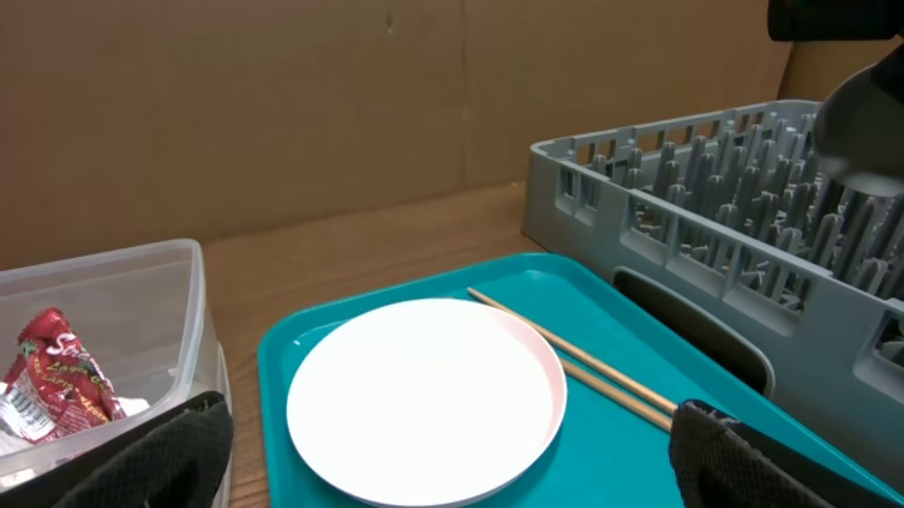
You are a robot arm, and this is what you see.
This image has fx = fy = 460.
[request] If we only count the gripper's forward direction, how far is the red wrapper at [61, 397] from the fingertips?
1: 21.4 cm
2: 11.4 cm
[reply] 2
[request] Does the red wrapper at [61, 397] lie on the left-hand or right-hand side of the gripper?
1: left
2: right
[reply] 1
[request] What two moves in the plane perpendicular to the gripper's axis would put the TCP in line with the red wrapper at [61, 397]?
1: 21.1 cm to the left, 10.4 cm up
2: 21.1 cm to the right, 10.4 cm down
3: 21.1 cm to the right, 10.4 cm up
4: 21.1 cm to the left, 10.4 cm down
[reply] 4
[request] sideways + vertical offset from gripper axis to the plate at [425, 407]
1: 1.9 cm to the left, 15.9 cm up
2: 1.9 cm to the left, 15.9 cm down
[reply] 2
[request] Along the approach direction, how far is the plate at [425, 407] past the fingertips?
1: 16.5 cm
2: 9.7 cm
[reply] 1
